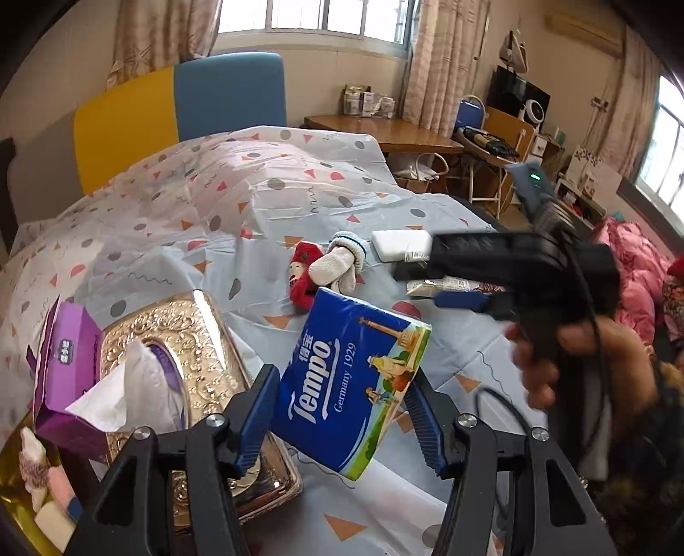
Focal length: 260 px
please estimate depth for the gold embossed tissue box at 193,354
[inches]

6.0in

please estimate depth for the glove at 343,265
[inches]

12.3in

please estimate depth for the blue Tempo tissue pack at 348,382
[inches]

3.8in

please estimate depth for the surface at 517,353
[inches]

5.9in

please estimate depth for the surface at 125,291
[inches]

11.7in

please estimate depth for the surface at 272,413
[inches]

4.1in

